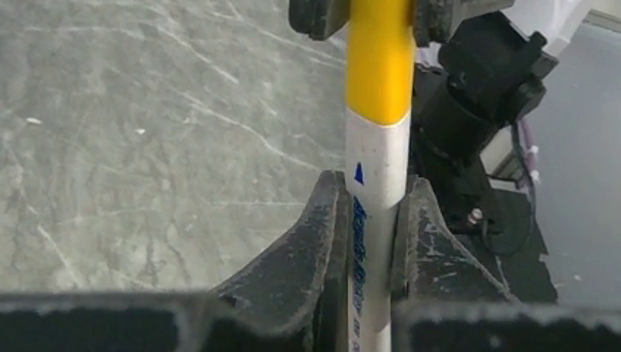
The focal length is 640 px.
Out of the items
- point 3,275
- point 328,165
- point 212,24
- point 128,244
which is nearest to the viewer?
point 3,275

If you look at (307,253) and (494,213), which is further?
(494,213)

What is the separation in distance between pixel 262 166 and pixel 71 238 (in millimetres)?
142

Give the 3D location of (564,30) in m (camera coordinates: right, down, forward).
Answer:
(0.189, -0.108, 0.442)

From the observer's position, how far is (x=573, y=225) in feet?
1.91

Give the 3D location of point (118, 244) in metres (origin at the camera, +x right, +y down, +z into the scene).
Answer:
(-0.116, 0.040, 0.418)

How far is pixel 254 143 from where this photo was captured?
0.51 meters

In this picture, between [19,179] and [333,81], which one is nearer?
[19,179]

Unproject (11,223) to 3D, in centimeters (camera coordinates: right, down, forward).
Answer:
(-17.2, 2.6, 40.4)

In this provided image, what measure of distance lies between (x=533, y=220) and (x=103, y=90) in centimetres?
37.0

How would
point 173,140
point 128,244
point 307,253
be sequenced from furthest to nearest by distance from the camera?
point 173,140 > point 128,244 > point 307,253

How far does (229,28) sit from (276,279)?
0.52 metres

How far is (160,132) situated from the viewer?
48.2cm

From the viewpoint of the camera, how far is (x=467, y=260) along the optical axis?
0.299ft

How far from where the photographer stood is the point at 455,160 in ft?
1.77

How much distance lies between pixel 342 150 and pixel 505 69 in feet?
0.50

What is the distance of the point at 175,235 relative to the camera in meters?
0.43

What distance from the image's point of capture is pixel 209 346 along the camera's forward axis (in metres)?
0.04

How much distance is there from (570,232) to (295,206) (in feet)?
0.88

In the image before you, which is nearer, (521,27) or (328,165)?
(521,27)

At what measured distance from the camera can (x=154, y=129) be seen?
482mm

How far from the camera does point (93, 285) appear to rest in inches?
15.62

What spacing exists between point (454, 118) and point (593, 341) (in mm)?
495
